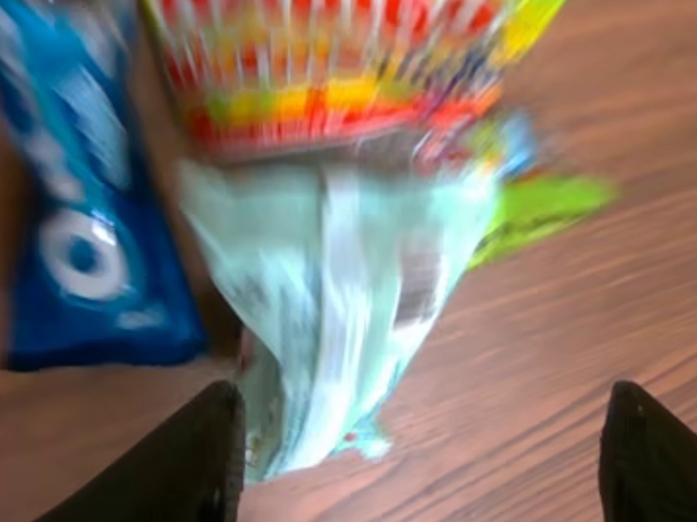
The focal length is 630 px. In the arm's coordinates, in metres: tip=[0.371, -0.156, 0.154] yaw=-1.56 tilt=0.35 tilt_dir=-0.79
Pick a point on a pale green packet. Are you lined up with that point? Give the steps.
Pale green packet: at (337, 246)
Spot straight below the gripper: (320, 222)
Offset right in the image: about 0.005 m
Offset up in the image: about -0.008 m
Image right, in the arm's axes = (cos(yaw), sin(yaw)) = (cos(-1.56), sin(-1.56)) = (0.011, -1.000)
Image up, in the arm's axes = (-sin(yaw), cos(yaw)) = (1.000, 0.011)
Move = offset right * image right + offset up * image up = 0.005 * (0.011, -1.000) + (-0.008) * (1.000, 0.011) = (-0.008, -0.005) m
Goal = tip + move = (0.371, -0.156) + (-0.008, -0.005) = (0.363, -0.161) m
Length of the move = sqrt((-0.008)^2 + (-0.005)^2) = 0.009 m
Lined up (within 0.02 m)? 0.009 < 0.02, so yes
